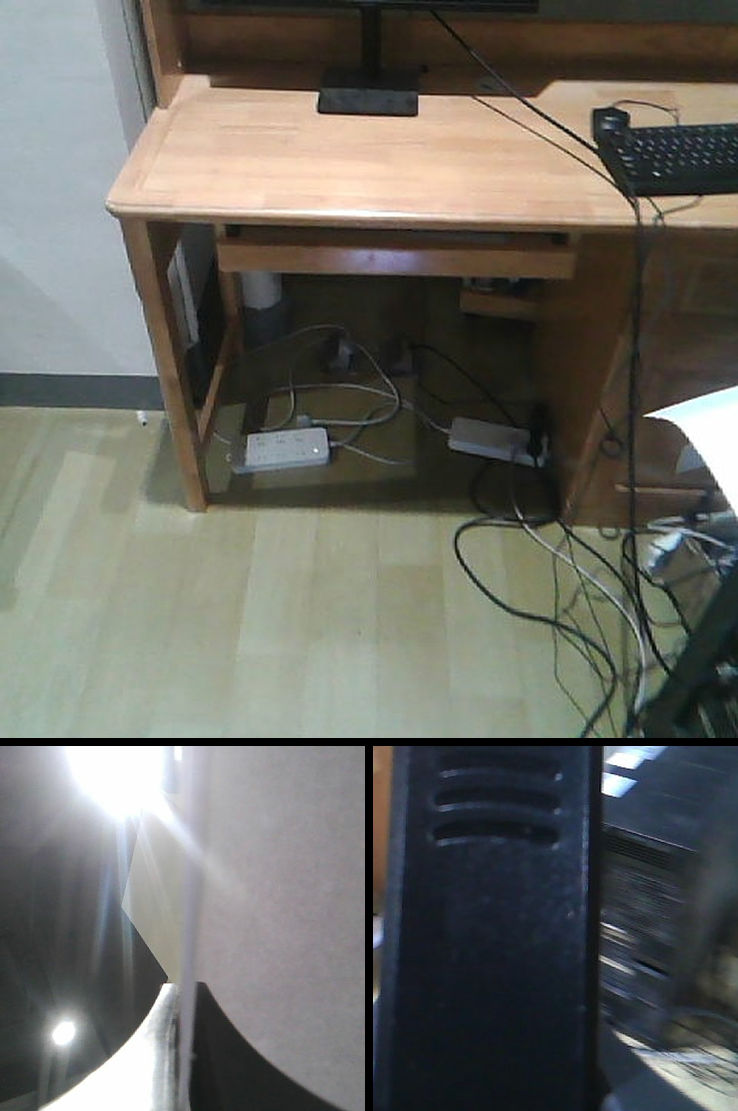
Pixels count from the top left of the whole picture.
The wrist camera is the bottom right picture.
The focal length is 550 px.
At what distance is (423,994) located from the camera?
0.082 m

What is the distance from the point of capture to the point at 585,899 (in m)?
0.089

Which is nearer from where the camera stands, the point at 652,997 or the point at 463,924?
the point at 463,924

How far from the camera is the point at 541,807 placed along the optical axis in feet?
0.280

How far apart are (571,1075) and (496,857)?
34 mm

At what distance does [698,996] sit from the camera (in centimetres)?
139.8

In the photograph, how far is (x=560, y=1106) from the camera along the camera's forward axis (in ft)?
0.277

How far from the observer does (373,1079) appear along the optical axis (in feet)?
0.267

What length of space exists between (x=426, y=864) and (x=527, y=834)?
0.016m

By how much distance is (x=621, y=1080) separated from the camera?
0.088 m

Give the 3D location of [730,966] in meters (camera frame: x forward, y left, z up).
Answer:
(1.513, -0.441, -0.094)

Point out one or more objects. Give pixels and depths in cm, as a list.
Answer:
- black PC tower [683,865]: 96.2 cm
- stapler [491,957]: 8.3 cm

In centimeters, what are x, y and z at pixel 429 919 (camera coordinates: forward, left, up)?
(8.2, 1.9, 0.1)

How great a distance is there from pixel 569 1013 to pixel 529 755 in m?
0.041

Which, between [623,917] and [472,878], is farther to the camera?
[623,917]

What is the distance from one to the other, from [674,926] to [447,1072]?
1.009 meters

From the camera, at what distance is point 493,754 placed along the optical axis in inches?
3.31

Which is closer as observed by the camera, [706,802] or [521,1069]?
[521,1069]
